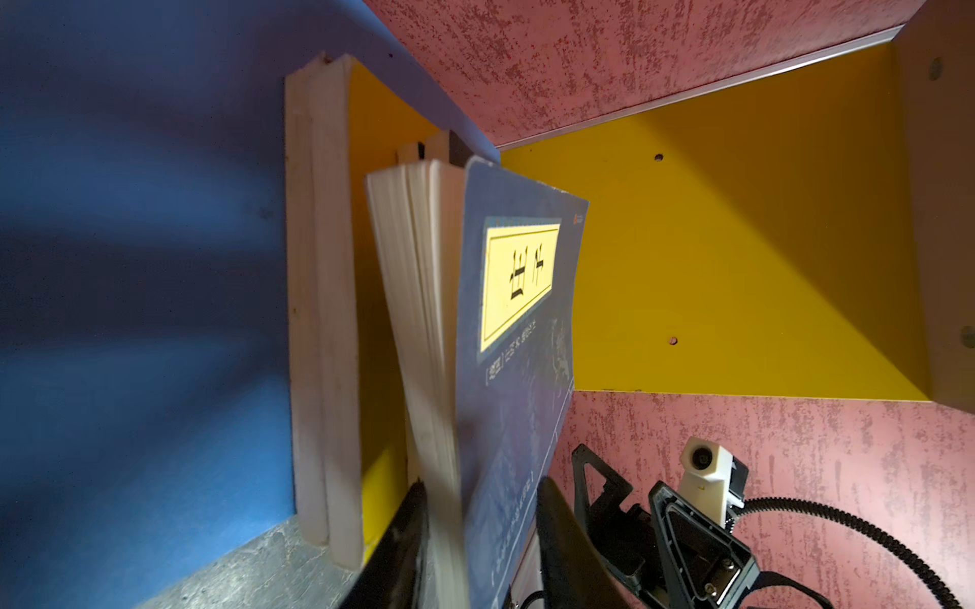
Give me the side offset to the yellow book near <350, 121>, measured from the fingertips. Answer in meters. 0.038 left
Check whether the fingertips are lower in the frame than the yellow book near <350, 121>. yes
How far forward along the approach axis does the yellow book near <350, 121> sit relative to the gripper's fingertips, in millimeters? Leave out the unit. 51
